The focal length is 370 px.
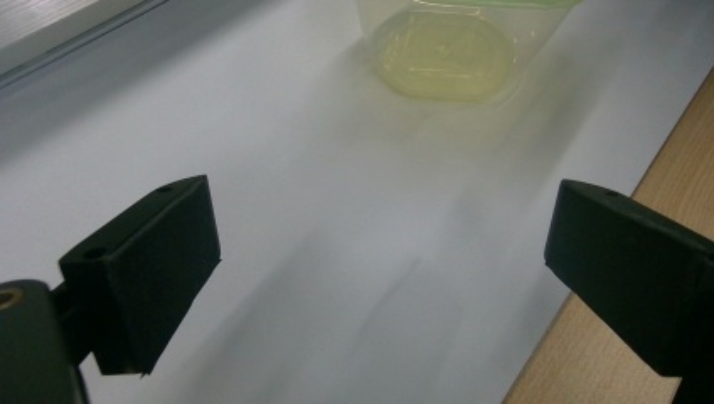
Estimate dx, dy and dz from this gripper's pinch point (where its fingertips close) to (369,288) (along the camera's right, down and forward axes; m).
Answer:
(-0.006, 0.027, 0.011)

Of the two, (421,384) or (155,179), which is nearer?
(421,384)

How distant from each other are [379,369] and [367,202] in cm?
5.8

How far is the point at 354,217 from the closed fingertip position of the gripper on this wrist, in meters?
0.026

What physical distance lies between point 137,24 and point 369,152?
14.7 centimetres

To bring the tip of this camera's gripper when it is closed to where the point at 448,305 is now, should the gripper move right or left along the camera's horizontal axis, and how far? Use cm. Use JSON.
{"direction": "right", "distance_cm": 2.0}

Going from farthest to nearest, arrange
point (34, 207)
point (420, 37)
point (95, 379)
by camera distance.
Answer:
1. point (420, 37)
2. point (34, 207)
3. point (95, 379)

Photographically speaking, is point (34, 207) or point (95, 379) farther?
point (34, 207)

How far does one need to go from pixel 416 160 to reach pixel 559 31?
11.7 centimetres

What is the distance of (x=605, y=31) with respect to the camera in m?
0.190

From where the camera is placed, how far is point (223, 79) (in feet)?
0.559

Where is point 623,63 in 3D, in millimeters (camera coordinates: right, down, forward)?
(131, -68, 178)

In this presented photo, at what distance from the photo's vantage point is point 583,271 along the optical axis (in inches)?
3.16

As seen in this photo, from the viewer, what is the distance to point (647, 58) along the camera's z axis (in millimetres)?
180

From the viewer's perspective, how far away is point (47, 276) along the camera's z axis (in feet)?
0.404

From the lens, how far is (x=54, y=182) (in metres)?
0.142

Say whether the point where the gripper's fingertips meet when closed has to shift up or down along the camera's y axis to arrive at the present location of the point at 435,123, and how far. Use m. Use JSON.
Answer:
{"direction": "up", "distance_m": 0.036}

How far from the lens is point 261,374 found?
0.109 m

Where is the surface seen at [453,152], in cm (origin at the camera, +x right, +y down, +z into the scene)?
(4.0, -2.1, 15.1)

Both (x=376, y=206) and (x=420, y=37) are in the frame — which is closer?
(x=376, y=206)

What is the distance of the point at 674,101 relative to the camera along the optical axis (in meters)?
0.166

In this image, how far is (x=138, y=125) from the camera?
157 millimetres

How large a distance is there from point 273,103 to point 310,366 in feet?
0.362

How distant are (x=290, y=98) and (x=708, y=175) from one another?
0.590ft

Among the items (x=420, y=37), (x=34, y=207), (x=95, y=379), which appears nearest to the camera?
(x=95, y=379)

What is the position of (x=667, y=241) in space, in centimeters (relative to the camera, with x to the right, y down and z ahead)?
(5.3, 0.7, 6.2)

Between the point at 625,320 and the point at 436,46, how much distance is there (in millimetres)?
152
